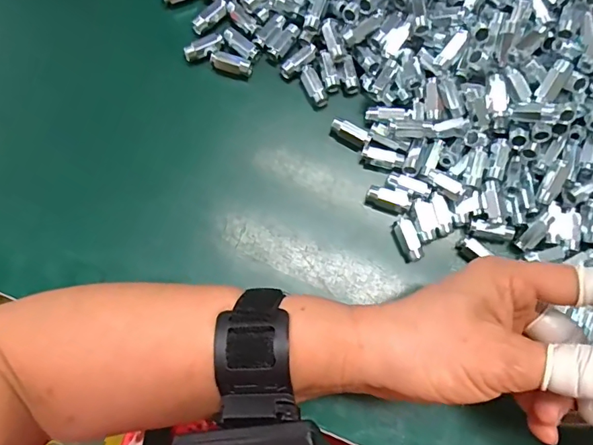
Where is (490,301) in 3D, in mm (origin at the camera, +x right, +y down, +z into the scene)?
(87, 35, 212)

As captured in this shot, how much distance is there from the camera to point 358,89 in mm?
324

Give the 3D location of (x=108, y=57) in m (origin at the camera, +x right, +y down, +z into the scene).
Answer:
(-0.214, -0.188, 0.534)

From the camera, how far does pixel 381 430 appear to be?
274 mm

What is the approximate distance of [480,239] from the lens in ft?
0.99

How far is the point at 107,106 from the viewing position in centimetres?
55.6

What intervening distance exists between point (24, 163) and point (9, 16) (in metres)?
0.14

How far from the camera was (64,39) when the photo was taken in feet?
1.54

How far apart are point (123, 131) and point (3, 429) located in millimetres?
455

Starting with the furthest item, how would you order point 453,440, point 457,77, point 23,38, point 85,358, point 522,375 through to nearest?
point 23,38
point 457,77
point 453,440
point 85,358
point 522,375

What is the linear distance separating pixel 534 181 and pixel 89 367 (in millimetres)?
280

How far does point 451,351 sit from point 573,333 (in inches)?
2.86

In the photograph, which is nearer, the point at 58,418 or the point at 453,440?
the point at 58,418

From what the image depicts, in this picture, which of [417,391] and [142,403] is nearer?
[417,391]

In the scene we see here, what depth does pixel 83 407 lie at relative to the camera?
22.1 centimetres

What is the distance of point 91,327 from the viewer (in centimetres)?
22.1

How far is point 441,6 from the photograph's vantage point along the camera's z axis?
1.053ft

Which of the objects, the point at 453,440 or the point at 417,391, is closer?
the point at 417,391

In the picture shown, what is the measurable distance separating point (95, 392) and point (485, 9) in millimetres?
320

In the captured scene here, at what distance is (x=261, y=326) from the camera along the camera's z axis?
21.9 cm

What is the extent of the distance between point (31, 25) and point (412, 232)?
389mm

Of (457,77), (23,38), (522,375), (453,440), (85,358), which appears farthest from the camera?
(23,38)

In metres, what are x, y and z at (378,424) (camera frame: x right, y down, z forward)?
(0.048, 0.118, 0.275)
